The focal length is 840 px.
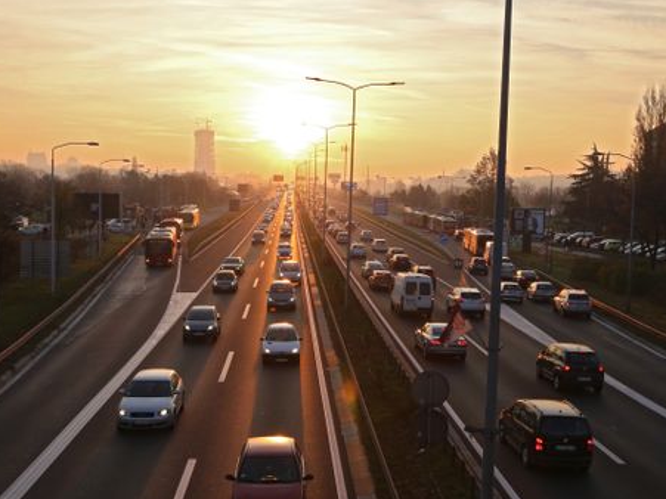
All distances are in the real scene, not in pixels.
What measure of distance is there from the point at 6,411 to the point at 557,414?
1534 cm

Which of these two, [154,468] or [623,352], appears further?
[623,352]

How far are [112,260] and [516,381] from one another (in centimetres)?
4033

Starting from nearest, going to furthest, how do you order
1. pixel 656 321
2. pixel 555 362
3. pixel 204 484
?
pixel 204 484, pixel 555 362, pixel 656 321

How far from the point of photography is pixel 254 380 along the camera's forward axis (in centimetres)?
2812

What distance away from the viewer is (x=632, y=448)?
21.5 meters

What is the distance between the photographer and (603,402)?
26784 mm

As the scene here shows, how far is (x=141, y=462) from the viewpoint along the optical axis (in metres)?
19.1

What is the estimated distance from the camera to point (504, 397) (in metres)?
26.6

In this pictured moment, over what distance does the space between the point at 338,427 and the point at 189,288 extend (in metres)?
32.8

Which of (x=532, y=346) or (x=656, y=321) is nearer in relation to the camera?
(x=532, y=346)

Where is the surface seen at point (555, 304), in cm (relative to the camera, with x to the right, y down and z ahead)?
(1275, 318, 4810)

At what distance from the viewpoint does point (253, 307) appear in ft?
151

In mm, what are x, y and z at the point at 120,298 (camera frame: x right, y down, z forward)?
(-12516, 2918, 49143)

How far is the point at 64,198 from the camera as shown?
78931 mm

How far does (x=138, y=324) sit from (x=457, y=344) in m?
16.4

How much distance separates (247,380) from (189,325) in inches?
299

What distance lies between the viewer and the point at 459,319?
18.2 m

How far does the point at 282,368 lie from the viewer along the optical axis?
1188 inches

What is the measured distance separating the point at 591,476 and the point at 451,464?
326 cm

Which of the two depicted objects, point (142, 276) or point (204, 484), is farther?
point (142, 276)

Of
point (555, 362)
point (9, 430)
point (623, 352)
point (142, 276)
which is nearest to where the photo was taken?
point (9, 430)

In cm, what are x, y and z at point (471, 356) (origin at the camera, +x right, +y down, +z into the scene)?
(559, 432, 3380)
